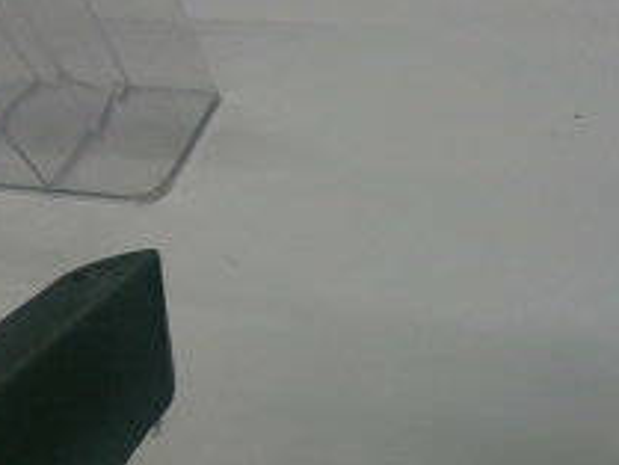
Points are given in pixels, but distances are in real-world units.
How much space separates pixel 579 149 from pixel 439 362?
3.67 inches

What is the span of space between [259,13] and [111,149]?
3.89 inches

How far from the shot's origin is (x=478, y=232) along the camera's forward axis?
0.20m

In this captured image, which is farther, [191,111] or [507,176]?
[191,111]

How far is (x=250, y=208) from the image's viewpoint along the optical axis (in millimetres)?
226

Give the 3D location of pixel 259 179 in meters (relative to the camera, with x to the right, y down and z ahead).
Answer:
(-0.017, -0.019, 0.234)

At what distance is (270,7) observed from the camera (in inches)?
12.16

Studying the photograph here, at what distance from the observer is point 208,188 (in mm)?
237

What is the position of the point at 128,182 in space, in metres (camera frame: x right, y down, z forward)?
(-0.064, -0.018, 0.249)

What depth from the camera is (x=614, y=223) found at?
186mm

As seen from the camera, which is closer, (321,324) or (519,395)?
(519,395)

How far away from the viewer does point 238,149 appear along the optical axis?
0.811 ft

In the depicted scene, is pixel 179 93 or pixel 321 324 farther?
pixel 179 93

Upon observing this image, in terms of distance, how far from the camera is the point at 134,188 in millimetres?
245

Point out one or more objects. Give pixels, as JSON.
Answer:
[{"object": "clear box", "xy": [1, 39]}]

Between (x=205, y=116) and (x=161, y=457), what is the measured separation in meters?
0.14

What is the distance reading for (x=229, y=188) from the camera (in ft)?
0.77

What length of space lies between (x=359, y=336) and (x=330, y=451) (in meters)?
0.03
